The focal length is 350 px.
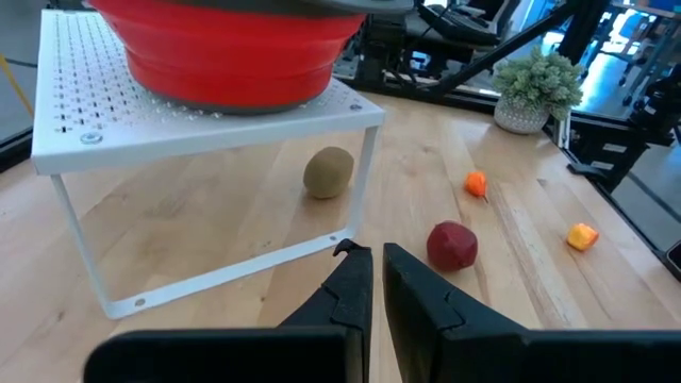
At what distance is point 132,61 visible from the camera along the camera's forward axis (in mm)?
208

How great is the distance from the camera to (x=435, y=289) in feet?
0.240

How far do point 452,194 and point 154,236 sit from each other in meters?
0.340

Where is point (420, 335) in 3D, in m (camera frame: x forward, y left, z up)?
(0.069, -0.016, -0.028)

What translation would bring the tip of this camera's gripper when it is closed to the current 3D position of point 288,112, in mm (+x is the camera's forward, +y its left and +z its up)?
(127, 47, 76)

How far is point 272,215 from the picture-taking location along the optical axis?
14.09 inches

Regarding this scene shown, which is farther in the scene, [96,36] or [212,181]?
[212,181]

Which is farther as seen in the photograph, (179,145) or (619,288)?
(619,288)

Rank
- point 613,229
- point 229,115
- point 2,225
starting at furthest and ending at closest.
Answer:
point 613,229 > point 2,225 > point 229,115

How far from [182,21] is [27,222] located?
267mm

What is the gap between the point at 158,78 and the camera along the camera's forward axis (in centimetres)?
20.0

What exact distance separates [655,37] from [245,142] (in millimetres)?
5246

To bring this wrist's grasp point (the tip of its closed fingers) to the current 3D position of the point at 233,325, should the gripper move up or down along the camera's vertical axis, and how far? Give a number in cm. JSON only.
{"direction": "down", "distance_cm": 7.7}

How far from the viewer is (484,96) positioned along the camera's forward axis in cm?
73.7

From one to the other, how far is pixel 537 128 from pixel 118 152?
25.95 inches

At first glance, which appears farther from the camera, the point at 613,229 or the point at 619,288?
the point at 613,229

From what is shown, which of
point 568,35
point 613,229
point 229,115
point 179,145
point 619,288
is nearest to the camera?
point 179,145

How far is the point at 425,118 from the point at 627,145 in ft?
1.495

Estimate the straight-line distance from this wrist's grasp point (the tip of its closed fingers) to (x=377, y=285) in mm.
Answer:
203

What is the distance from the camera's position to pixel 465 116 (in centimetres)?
67.9

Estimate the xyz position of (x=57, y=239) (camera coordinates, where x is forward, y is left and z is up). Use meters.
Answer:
(0.291, 0.244, -0.039)

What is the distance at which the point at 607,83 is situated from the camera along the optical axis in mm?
4135

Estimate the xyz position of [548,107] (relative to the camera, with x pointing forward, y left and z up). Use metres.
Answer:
(0.586, -0.353, 0.149)

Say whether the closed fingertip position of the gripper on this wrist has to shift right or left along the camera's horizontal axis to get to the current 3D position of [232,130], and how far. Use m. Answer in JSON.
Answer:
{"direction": "left", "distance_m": 0.077}

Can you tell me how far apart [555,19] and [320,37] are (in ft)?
2.048

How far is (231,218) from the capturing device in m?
0.344

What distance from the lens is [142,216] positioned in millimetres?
328
